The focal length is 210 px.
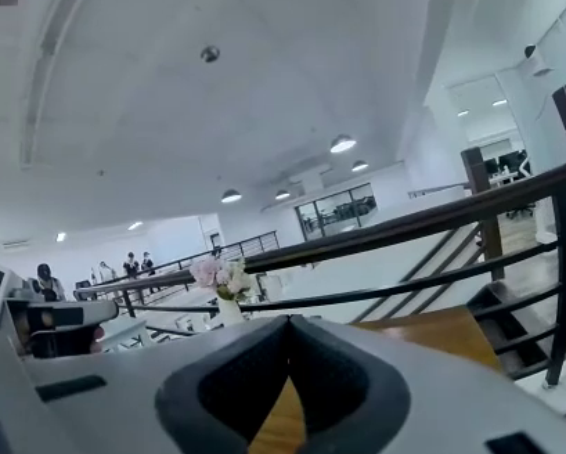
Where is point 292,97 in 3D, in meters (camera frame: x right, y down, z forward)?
(0.159, -2.336, 3.358)

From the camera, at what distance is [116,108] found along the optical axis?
2.336 m

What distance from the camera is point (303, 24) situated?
1919mm

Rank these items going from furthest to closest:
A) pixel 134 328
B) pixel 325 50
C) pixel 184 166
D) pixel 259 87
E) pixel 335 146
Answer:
pixel 184 166, pixel 335 146, pixel 259 87, pixel 325 50, pixel 134 328

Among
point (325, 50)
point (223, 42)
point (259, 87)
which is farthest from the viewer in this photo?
point (259, 87)

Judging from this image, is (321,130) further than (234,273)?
Yes

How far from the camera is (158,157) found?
3.828 m

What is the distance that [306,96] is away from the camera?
338.6 centimetres

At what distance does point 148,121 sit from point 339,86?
3.383 meters

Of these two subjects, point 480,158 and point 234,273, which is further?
point 480,158

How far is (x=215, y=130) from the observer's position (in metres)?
3.738

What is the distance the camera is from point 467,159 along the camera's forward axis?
53.72 inches

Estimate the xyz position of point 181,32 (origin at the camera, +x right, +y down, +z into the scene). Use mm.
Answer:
(-1165, -2144, 1656)

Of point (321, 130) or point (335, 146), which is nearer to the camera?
point (335, 146)

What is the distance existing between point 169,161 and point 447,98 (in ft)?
16.894

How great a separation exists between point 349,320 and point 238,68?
351.7 cm

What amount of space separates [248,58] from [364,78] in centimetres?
212.6

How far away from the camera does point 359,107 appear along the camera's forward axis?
3924 mm

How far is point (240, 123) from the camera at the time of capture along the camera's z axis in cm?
376.7

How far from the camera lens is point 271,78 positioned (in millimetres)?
2798

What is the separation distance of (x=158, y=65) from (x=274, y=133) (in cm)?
282.7

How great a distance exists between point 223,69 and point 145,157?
242.0 centimetres

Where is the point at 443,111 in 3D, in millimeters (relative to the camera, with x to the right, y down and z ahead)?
(2166, -1540, 2124)
